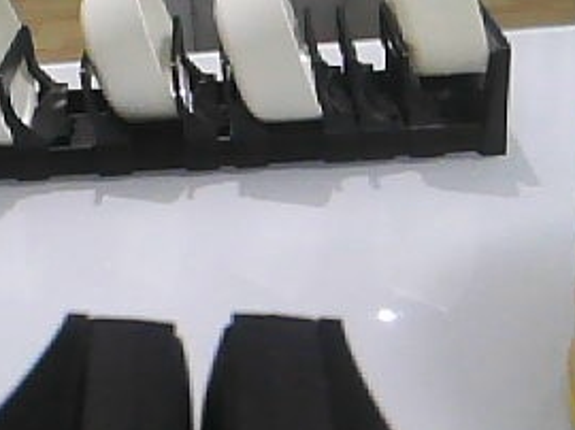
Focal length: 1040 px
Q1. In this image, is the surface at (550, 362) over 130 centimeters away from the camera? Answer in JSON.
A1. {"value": false}

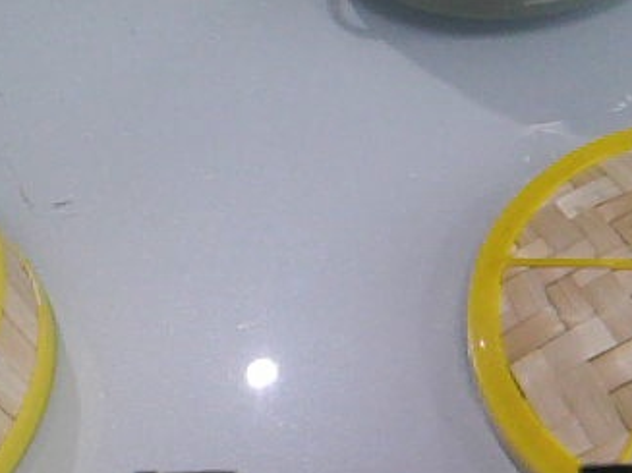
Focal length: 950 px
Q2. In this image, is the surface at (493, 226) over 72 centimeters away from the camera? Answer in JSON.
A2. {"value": false}

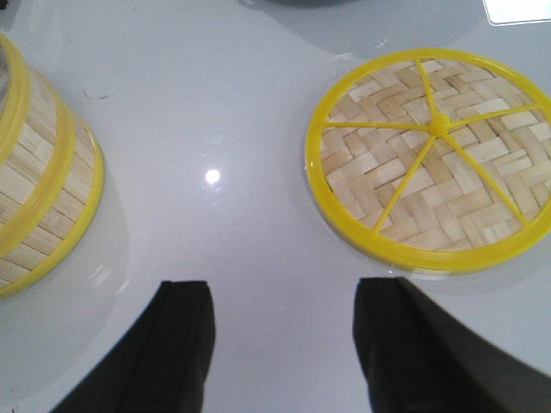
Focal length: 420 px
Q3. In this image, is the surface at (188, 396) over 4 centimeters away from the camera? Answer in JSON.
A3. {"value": true}

